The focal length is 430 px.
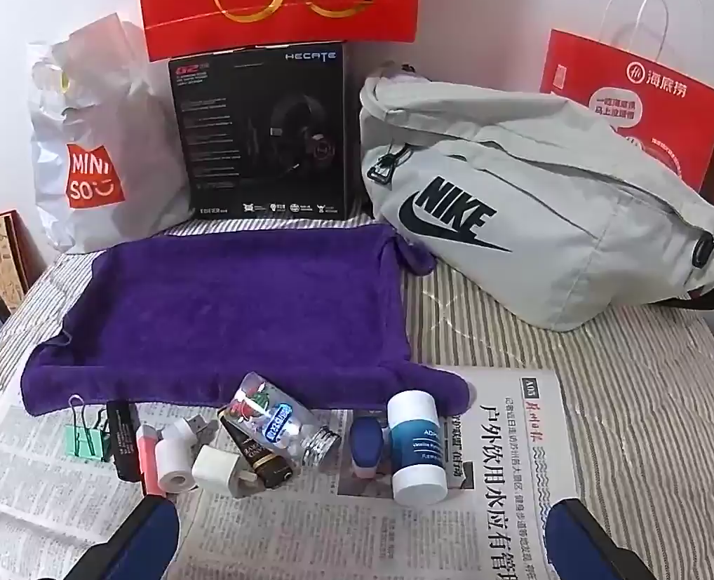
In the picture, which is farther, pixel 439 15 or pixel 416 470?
pixel 439 15

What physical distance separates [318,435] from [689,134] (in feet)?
1.81

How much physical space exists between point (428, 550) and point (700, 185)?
56.3 cm

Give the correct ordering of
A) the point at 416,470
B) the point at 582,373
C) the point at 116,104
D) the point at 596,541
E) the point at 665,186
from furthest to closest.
the point at 116,104 → the point at 582,373 → the point at 665,186 → the point at 416,470 → the point at 596,541

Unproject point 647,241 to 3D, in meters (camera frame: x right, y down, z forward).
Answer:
(0.239, -0.052, 0.299)

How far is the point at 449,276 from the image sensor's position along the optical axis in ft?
1.52

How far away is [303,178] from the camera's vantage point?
52.7 cm

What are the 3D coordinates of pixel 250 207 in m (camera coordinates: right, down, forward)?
(-0.141, -0.113, 0.560)

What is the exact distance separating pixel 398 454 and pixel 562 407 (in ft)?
0.48

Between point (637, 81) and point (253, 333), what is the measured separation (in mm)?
505

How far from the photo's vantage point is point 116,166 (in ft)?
1.44

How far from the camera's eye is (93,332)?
1.281ft

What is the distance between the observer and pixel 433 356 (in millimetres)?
370

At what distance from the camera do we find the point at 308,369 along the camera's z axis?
1.018 ft

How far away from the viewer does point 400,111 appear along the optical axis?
42.3 centimetres

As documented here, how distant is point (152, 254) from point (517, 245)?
15.57 inches

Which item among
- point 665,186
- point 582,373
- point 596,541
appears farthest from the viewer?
point 582,373

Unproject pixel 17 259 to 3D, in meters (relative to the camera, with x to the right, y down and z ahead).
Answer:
(-0.714, -0.108, 0.710)

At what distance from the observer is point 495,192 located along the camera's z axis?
0.39 metres

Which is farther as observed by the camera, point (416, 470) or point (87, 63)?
point (87, 63)

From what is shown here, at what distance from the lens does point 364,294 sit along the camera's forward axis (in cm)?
42.8

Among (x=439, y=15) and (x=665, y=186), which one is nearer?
(x=665, y=186)

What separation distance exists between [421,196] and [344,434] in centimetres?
26.4
